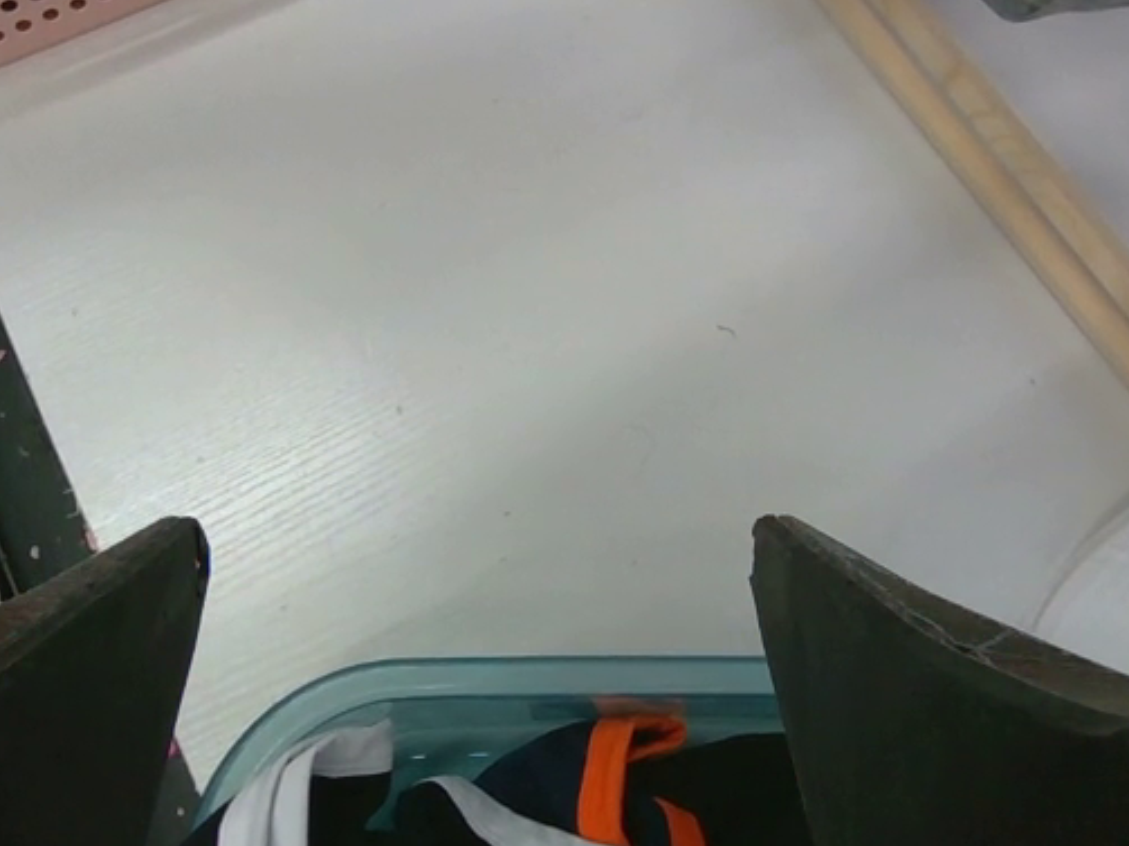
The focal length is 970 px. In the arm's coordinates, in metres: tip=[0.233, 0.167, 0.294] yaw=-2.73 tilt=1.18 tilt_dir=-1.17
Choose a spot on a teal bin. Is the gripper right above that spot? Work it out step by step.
Teal bin: pixel (465, 707)
Spot straight below the gripper: (478, 656)
Error right in the picture ≈ -0.005 m
Error up in the picture ≈ -0.023 m
Picture right, in the arm's axes = (cos(yaw), sin(yaw)) = (cos(-2.73), sin(-2.73)) = (-0.916, -0.400)
Picture up, in the arm's axes = (-sin(yaw), cos(yaw)) = (0.400, -0.916)
Move = error right × picture right + error up × picture up = -0.005 × (-0.916, -0.400) + (-0.023) × (0.400, -0.916) = (-0.005, 0.023) m
Goal = tip + move = (0.233, 0.167) + (-0.005, 0.023) = (0.228, 0.190) m
Distance to move = √((-0.005)² + 0.023²) = 0.024 m
Lined up (within 0.02 m)? 0.024 ≥ 0.02, so no
